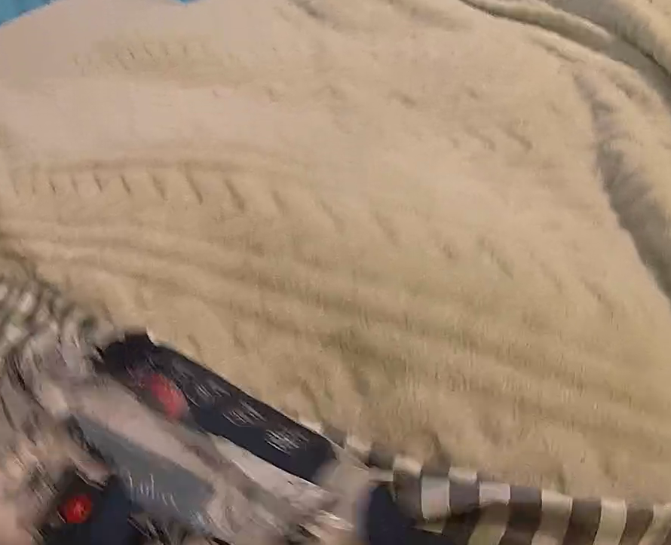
Prompt: Tell me the distance from the viewpoint to pixel (70, 498).
Response: 0.104 m

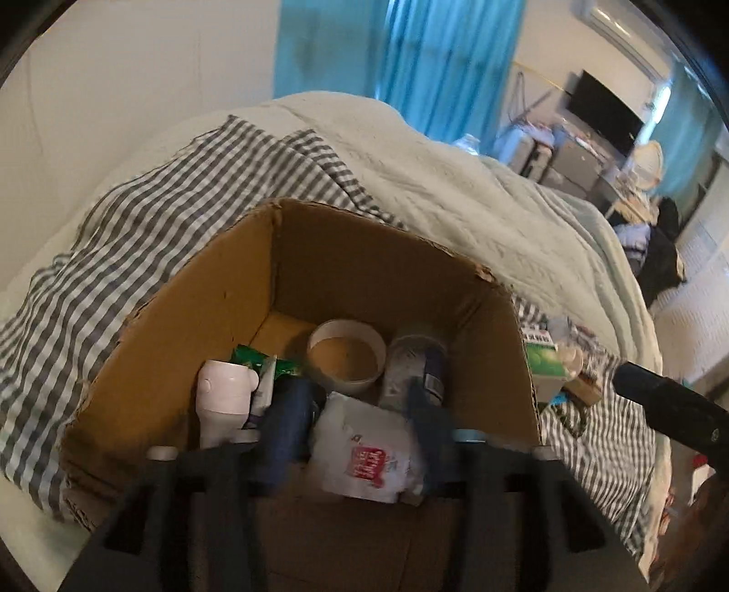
Prompt: Tell me the distance from the viewpoint to pixel (500, 262).
Response: 0.409 m

